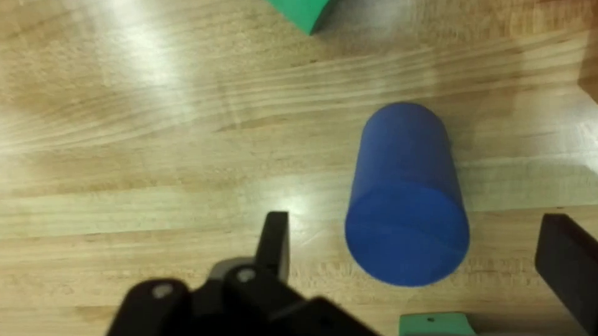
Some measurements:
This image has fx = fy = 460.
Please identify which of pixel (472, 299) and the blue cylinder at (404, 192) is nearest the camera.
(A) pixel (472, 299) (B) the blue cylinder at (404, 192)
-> B
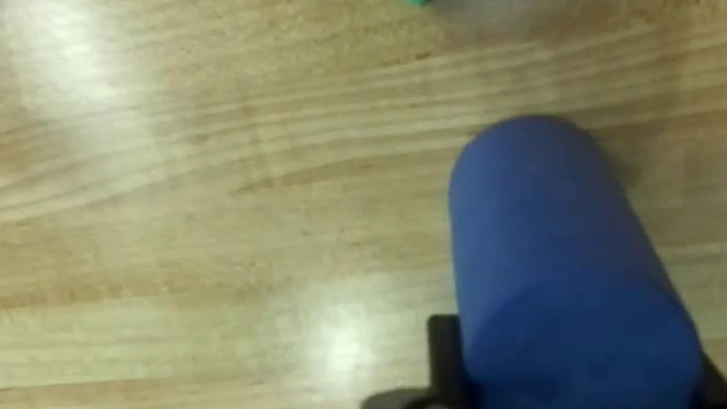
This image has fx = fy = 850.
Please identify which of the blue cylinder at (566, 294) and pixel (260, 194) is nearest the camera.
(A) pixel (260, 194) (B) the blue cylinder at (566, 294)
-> B
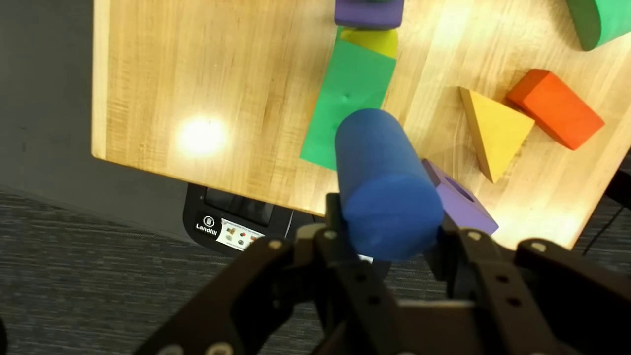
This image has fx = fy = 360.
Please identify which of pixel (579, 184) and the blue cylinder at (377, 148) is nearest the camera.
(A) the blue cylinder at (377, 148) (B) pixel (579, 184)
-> A
